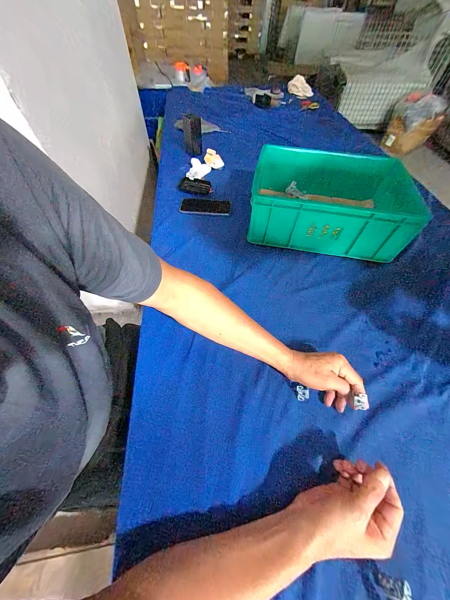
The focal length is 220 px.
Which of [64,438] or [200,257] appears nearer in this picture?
[64,438]

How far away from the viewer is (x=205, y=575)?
0.247 metres

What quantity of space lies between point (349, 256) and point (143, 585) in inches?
27.92

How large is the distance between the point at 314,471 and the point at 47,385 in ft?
1.267

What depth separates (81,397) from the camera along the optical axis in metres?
0.298

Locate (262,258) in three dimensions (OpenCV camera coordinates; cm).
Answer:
(10.6, -11.8, 62.5)

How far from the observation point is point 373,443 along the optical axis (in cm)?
36.1

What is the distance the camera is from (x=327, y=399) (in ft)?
1.269

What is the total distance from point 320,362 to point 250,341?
0.389 ft

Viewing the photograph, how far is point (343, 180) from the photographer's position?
729mm

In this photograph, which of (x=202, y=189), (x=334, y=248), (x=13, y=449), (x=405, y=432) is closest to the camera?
(x=13, y=449)

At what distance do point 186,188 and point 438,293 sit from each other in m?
0.786

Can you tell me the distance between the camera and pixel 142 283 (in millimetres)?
284

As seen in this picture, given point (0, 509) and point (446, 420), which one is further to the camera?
point (446, 420)

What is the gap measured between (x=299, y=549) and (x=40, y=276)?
0.392 m

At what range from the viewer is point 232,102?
1.259m

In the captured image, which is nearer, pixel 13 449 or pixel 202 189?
pixel 13 449

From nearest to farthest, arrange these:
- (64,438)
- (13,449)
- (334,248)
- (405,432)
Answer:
1. (13,449)
2. (64,438)
3. (405,432)
4. (334,248)

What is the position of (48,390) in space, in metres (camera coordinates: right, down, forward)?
(-0.185, 0.095, 0.230)

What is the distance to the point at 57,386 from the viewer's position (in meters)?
0.242

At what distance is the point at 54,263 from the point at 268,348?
31.5 cm

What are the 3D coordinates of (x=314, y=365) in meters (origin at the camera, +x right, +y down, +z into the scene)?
(0.148, 0.108, 0.362)

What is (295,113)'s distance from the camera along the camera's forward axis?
1.527 m
